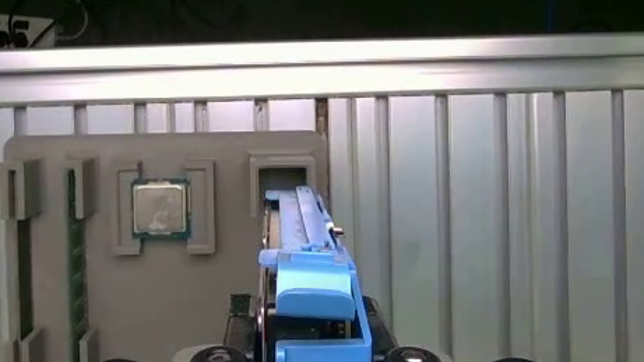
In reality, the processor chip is 3cm wide.
